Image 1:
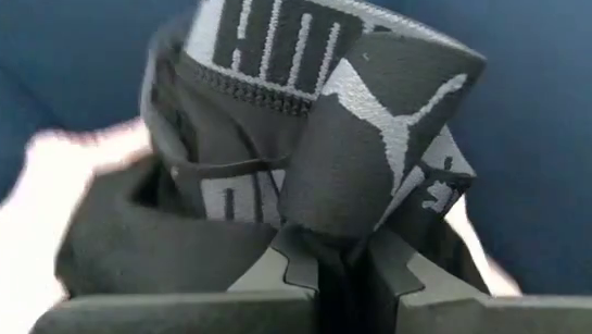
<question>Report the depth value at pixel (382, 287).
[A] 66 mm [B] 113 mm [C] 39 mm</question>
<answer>A</answer>
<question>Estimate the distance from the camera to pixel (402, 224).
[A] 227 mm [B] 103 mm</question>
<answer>B</answer>
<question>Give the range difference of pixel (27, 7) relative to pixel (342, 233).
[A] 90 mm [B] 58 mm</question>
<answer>A</answer>
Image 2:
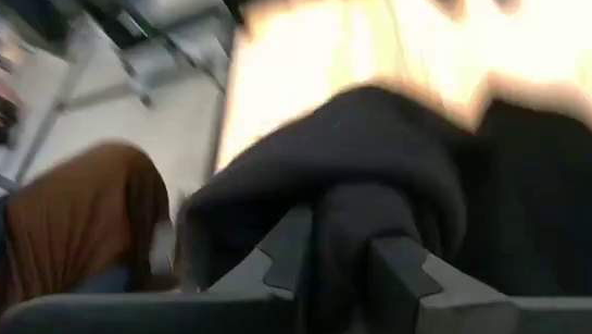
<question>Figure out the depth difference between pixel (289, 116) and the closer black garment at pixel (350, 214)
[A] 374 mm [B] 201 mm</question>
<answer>A</answer>
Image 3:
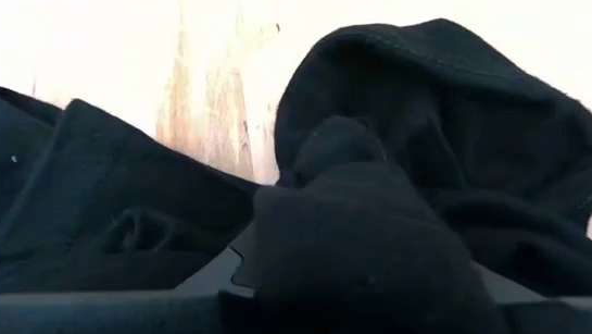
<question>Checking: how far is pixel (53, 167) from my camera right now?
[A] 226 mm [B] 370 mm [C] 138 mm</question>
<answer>C</answer>
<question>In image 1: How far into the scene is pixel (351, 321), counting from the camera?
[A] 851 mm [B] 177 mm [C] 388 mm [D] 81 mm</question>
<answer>D</answer>
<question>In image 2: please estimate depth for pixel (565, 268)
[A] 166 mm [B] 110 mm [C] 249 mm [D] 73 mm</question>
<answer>C</answer>
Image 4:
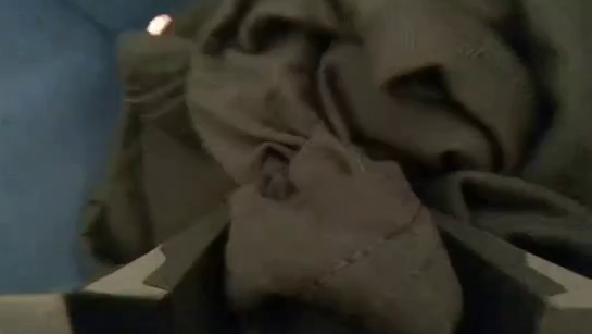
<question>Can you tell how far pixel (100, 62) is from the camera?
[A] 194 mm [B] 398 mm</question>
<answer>A</answer>
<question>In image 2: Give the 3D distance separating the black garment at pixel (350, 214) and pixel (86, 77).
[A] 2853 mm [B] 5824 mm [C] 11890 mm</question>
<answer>A</answer>
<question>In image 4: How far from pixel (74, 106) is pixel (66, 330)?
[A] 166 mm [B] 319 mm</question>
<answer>A</answer>
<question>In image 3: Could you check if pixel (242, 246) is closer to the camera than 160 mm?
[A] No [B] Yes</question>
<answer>B</answer>
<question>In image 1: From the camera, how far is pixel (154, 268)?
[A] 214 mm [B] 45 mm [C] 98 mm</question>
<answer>C</answer>
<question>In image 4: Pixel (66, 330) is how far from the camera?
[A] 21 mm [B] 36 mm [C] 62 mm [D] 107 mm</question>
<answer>B</answer>
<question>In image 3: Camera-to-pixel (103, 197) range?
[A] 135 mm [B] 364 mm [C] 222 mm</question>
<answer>A</answer>
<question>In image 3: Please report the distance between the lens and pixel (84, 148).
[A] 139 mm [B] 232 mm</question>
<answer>A</answer>
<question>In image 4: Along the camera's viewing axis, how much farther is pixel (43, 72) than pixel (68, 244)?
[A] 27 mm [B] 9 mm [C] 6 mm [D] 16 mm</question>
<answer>A</answer>
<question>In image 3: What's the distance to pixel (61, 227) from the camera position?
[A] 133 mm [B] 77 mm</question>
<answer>A</answer>
